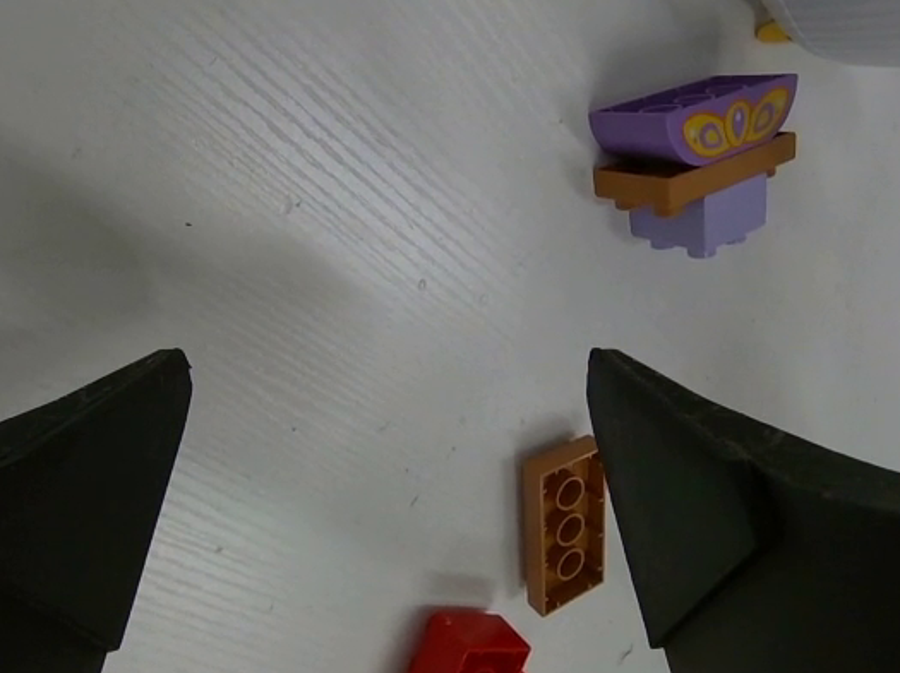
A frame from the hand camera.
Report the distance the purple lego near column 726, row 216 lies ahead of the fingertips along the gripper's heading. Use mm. 73
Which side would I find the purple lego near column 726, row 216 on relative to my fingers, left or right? right
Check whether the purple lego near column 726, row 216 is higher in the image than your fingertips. yes
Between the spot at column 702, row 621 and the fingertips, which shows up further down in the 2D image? the spot at column 702, row 621
